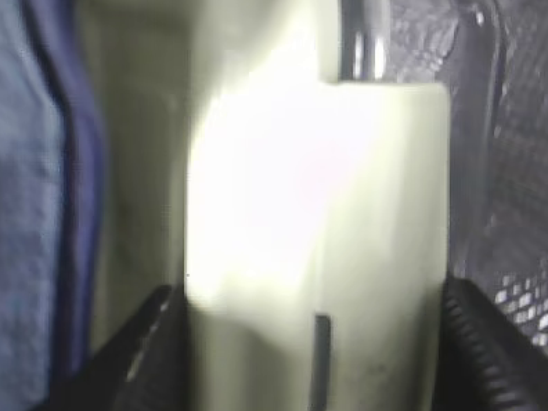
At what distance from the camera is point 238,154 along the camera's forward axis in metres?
0.090

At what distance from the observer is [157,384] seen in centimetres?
9.1

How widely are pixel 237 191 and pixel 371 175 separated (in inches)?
0.72

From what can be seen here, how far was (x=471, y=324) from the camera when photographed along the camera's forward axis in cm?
9.6

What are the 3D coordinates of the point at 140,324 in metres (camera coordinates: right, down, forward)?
(-0.019, 0.017, 0.100)

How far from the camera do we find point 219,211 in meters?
0.094

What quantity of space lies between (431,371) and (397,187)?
3.6 centimetres

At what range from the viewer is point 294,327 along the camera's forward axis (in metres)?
0.092

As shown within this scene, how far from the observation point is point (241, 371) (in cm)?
9.7

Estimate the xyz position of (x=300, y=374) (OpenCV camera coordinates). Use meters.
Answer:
(0.004, 0.023, 0.093)

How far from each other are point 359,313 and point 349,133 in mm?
24

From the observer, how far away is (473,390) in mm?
90

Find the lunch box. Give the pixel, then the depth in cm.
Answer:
(287, 234), 9.0 cm

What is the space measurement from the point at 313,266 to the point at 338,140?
0.055ft

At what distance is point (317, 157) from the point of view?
87 mm
